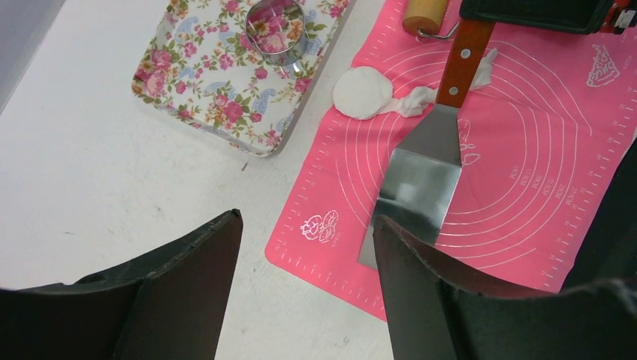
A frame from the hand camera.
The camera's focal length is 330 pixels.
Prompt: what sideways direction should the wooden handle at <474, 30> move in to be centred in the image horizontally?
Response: left

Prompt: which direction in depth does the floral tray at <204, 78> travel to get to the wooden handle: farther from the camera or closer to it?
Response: closer

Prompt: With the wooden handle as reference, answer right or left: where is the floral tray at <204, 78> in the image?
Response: left

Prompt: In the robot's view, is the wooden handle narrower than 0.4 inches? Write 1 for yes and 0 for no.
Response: 0

